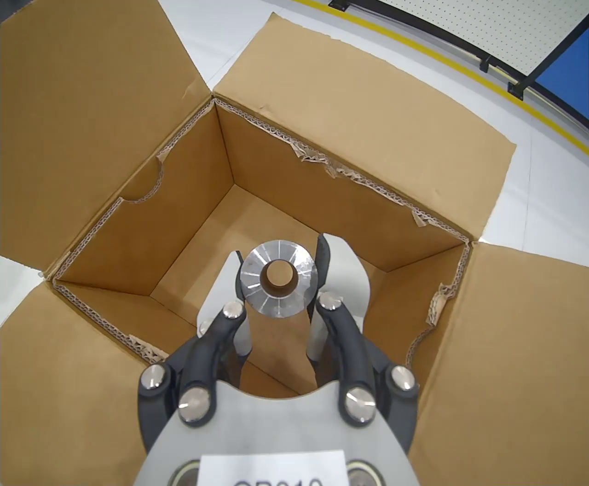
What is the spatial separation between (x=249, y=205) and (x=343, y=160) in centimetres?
19.2

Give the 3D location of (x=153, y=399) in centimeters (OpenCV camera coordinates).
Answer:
(-3.9, 4.5, 6.3)

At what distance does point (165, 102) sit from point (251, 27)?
1.858 m

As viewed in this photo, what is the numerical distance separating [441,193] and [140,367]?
11.47 inches

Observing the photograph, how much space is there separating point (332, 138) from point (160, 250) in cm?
24.7

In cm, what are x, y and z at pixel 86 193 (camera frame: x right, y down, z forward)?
(-16.4, -4.2, 17.4)

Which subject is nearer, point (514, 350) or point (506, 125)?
point (514, 350)

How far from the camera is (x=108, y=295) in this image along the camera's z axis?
0.725ft

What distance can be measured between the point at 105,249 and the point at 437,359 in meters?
0.305

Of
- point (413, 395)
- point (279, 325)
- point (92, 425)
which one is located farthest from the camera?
point (279, 325)

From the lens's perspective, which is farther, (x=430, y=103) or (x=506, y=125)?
(x=506, y=125)

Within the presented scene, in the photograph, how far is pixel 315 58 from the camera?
229 millimetres

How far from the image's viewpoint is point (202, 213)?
0.331 m

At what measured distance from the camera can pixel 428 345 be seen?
0.602 ft

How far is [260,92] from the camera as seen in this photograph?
0.734ft

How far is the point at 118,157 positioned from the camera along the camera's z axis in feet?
0.607

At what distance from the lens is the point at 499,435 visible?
15.1 centimetres

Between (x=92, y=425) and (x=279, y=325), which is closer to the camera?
(x=92, y=425)

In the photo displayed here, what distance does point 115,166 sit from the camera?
0.185 metres

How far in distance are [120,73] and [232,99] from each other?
96 millimetres

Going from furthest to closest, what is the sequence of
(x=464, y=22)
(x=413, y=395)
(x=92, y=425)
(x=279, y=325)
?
1. (x=464, y=22)
2. (x=279, y=325)
3. (x=92, y=425)
4. (x=413, y=395)

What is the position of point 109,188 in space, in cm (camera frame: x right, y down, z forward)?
(-15.5, -4.8, 18.8)

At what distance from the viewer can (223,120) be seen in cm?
25.0
